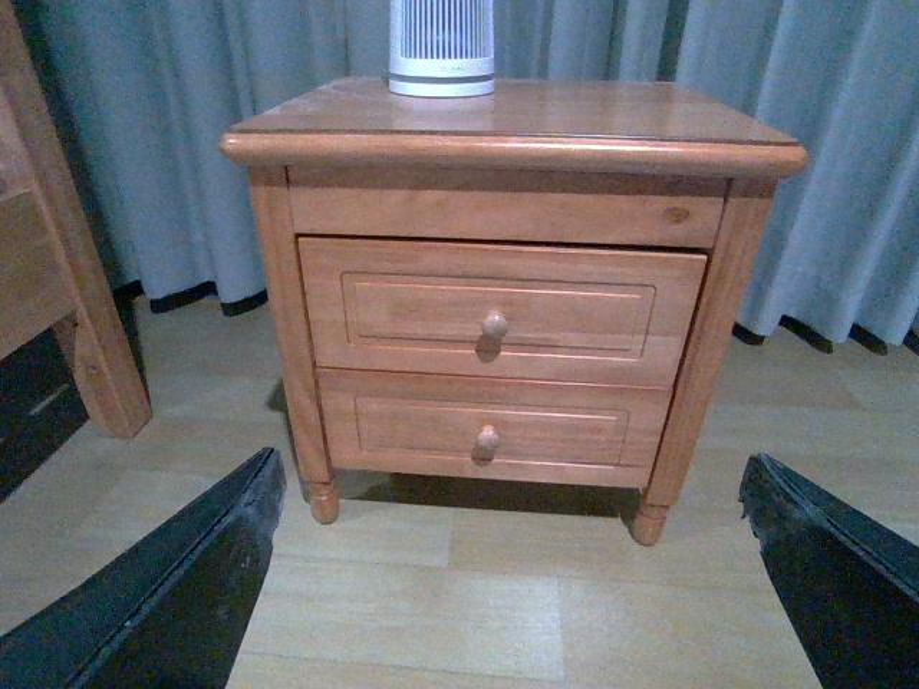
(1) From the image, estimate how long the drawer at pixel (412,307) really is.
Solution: Estimated 0.337 m.
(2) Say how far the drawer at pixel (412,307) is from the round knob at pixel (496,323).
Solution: About 0.075 m apart.
